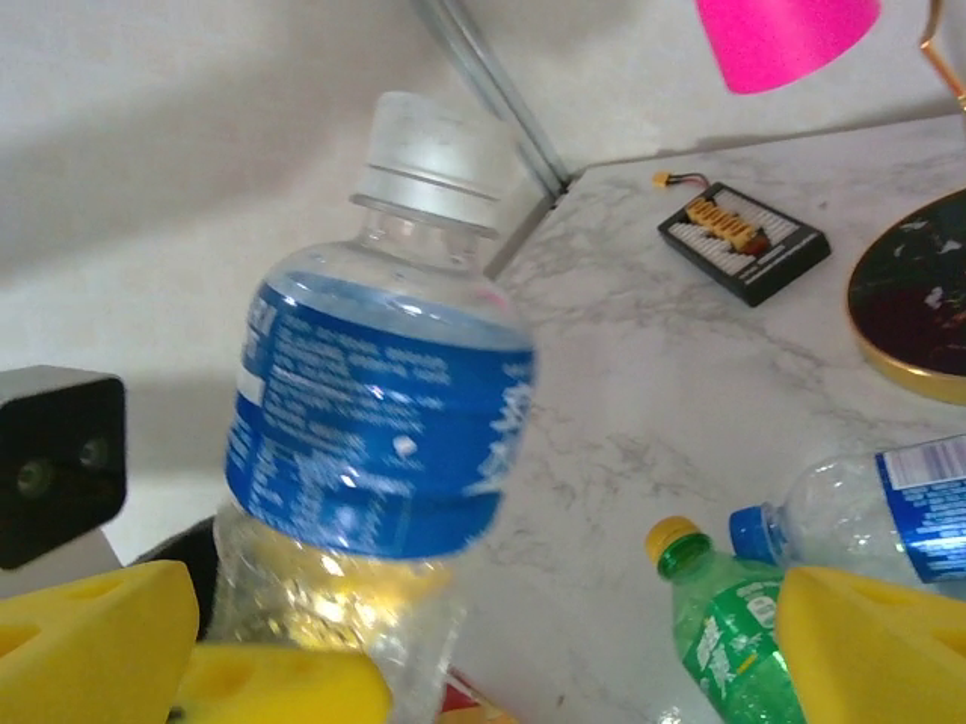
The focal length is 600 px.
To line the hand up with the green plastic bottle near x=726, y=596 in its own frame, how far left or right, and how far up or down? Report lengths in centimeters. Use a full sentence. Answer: Aligning the claw with the green plastic bottle near x=726, y=596 in the end effector's frame takes 10.1 centimeters to the right and 12.0 centimeters down.
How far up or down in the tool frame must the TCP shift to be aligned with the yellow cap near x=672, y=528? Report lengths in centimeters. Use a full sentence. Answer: In the end effector's frame, the vertical correction needed to align with the yellow cap near x=672, y=528 is 13.0 centimeters down.
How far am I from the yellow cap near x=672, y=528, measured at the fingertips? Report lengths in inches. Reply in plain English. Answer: Straight-line range from the fingertips to the yellow cap near x=672, y=528: 9.3 inches.
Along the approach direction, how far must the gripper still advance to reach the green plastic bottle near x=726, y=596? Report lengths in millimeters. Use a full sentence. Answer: In the gripper's forward direction, the gap from the tips to the green plastic bottle near x=726, y=596 measures 117 millimeters.
